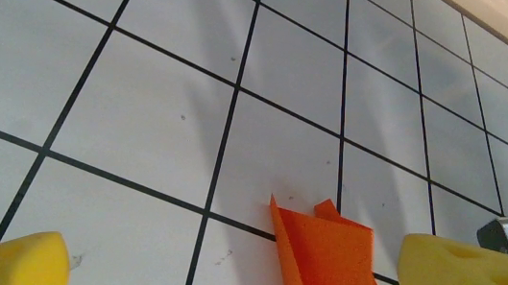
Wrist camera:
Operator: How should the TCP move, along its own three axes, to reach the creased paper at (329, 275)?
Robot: right 58 mm, down 111 mm and forward 88 mm
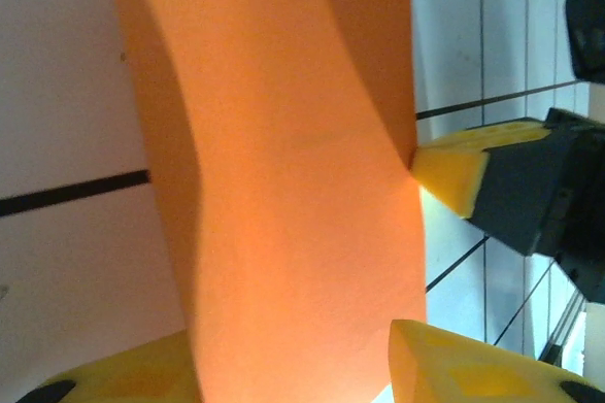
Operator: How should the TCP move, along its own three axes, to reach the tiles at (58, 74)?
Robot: left 59 mm, up 55 mm and forward 26 mm
